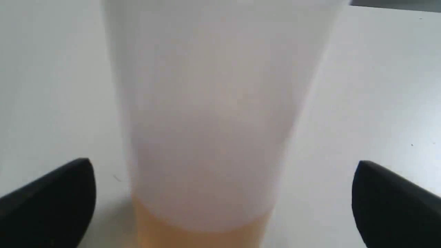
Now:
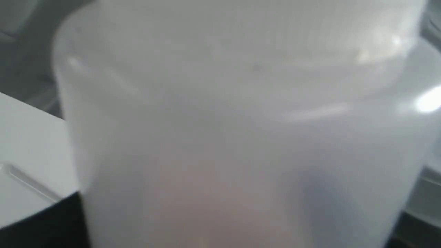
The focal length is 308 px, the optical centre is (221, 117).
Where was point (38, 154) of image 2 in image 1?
out of view
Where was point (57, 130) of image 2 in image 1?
out of view
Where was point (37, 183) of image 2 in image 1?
out of view
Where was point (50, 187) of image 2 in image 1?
out of view
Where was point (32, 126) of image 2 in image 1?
out of view
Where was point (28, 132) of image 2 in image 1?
out of view
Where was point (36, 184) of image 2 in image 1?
out of view
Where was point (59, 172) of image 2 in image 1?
out of view
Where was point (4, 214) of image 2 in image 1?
out of view
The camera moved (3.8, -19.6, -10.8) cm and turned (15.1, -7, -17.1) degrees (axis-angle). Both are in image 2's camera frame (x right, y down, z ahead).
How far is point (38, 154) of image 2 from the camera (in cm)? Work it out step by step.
In image 1: out of view, so can't triangulate
Depth ≈ 49.4 cm
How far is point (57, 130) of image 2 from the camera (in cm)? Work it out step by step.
In image 1: out of view, so can't triangulate
Depth ≈ 55.7 cm
